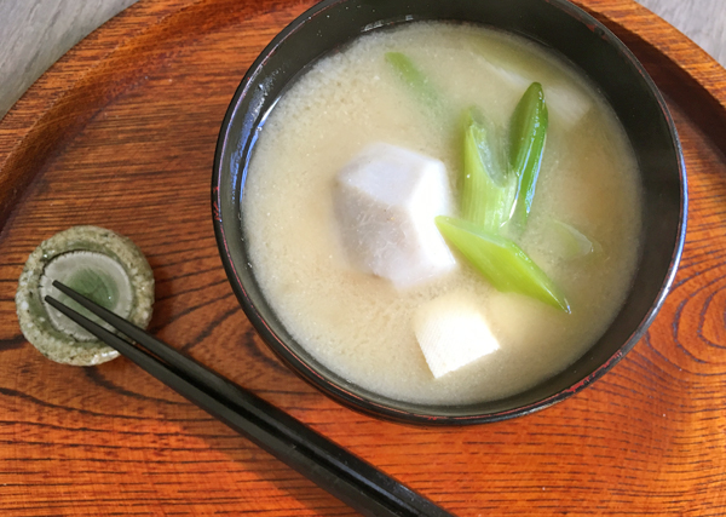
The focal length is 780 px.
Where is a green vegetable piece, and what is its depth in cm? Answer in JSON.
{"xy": [528, 147], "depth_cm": 19.5}
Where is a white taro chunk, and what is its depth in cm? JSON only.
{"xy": [395, 214], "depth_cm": 19.1}
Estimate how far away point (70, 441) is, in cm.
20.4
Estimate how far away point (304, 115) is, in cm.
20.3
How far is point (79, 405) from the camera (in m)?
0.21
